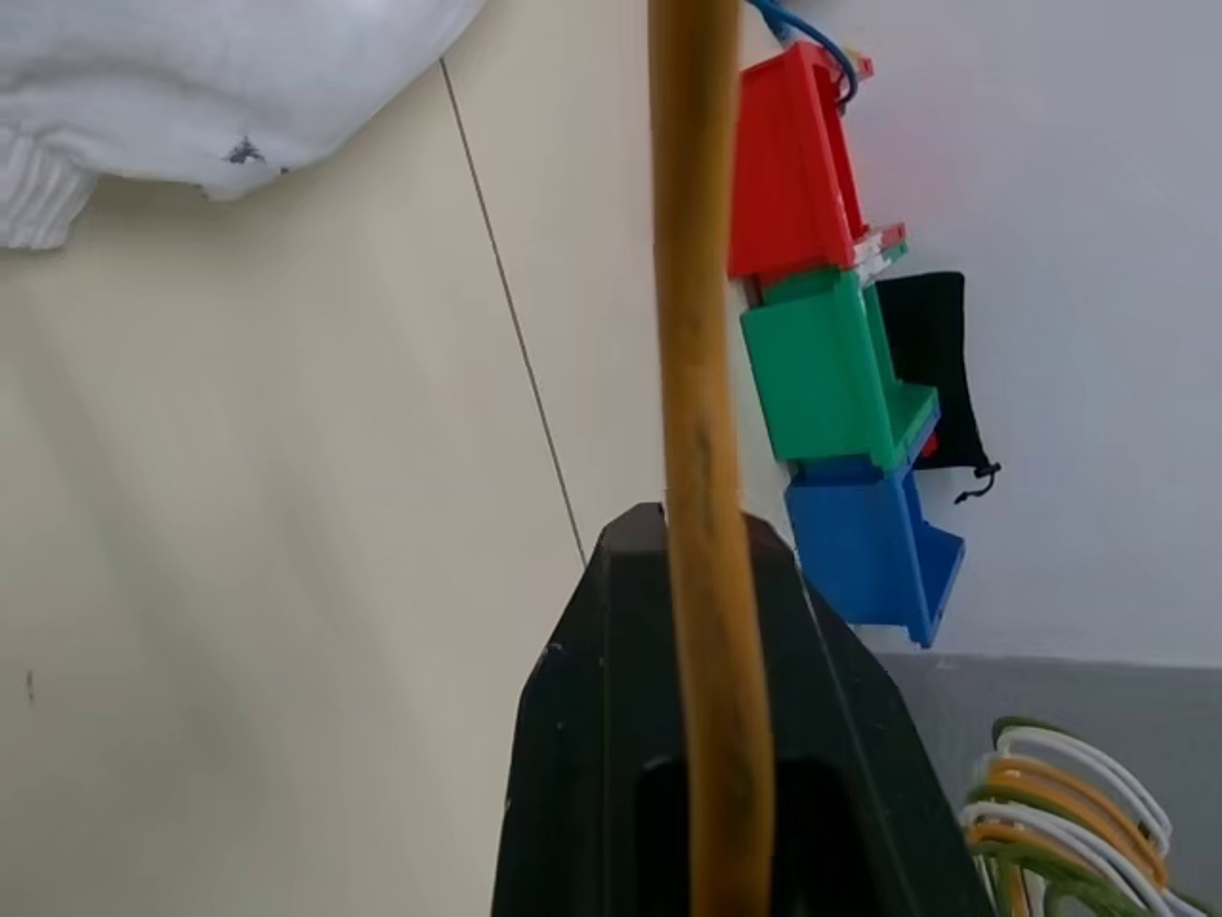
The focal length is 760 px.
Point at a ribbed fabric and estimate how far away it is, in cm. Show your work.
Pixel: (44, 186)
Edges: (48, 149), (48, 247)
Apparent size = 247 − 149 = 98 px
True size ≈ 1.9 cm
Distance = focal length × true size ÷ apparent size = 760 × 1.9 ÷ 98 = 14.7 cm
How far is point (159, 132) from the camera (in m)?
0.161
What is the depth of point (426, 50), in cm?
24.1
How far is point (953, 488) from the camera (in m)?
0.650
